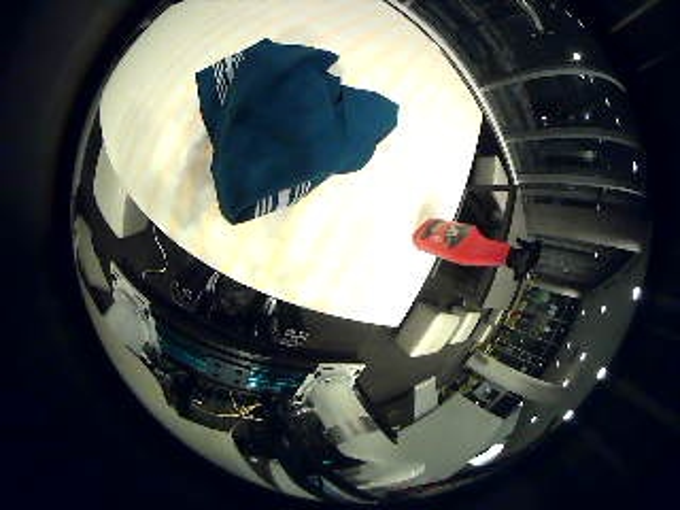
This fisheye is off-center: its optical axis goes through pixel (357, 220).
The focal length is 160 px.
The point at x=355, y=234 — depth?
0.32 meters
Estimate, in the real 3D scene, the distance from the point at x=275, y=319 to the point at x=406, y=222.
0.39 meters
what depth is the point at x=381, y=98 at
0.24 meters
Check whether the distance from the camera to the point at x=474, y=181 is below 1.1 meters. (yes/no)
No
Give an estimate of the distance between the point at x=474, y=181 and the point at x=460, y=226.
1.71 meters
